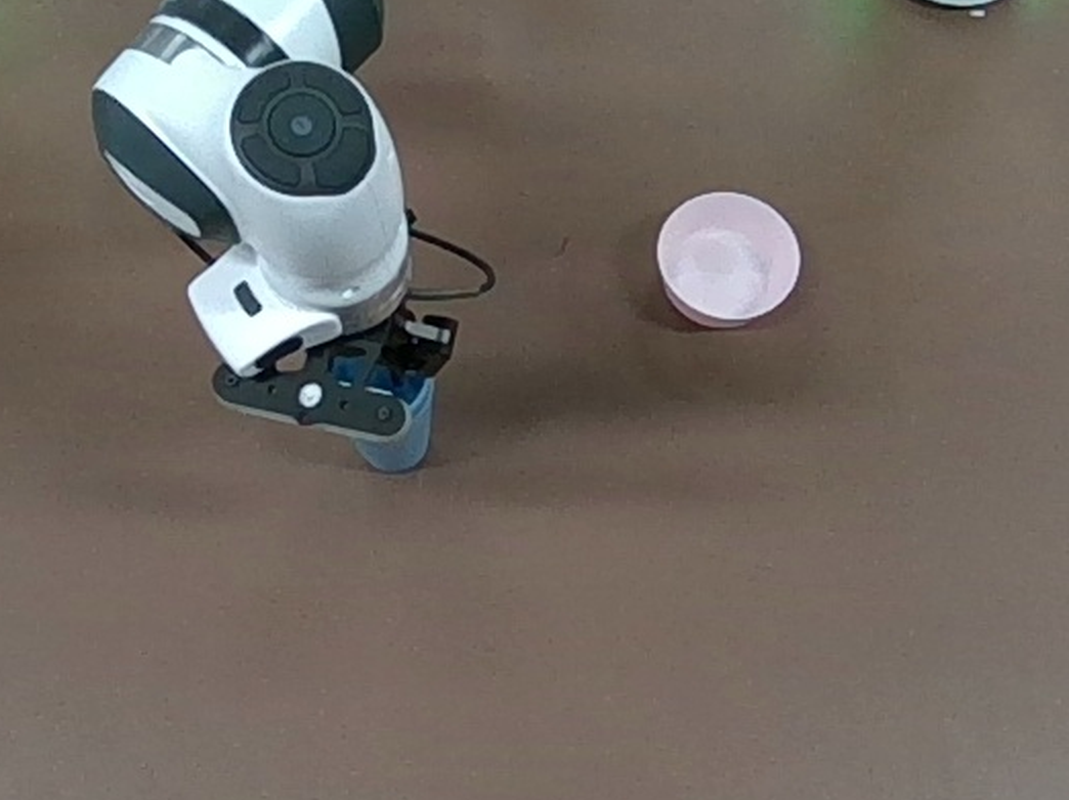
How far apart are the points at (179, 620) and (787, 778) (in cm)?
49.0
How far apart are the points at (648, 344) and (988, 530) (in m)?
0.313
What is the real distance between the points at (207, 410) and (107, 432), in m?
0.087
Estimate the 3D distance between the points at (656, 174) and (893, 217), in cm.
21.3
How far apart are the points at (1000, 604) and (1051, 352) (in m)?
0.233
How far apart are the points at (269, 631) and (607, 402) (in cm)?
34.2
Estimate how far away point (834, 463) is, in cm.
112.0
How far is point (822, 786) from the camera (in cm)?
103.0
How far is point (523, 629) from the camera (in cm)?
107.8
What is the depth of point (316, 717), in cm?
105.9
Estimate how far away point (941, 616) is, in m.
1.074
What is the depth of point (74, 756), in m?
1.053
